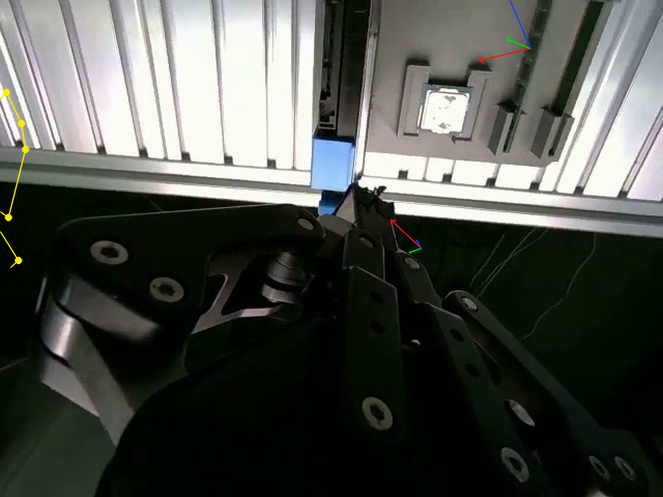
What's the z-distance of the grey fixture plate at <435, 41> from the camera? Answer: 0.300 m from the camera.
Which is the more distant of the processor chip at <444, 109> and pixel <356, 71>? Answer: The processor chip at <444, 109> is the more distant one.
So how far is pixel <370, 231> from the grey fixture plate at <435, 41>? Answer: Roughly 0.223 m.
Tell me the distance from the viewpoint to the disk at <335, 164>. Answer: It's about 0.200 m away.
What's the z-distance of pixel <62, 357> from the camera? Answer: Estimated at 0.078 m.
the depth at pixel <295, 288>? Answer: I'd say 0.113 m.
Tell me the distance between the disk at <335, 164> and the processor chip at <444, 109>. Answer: Around 0.158 m, point to point.
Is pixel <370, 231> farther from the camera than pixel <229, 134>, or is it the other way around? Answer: Probably pixel <229, 134>.
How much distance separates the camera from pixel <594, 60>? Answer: The camera is 0.308 m from pixel <594, 60>.
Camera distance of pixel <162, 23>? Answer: Its depth is about 0.312 m.
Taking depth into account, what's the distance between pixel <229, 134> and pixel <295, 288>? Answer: My estimate is 0.280 m.
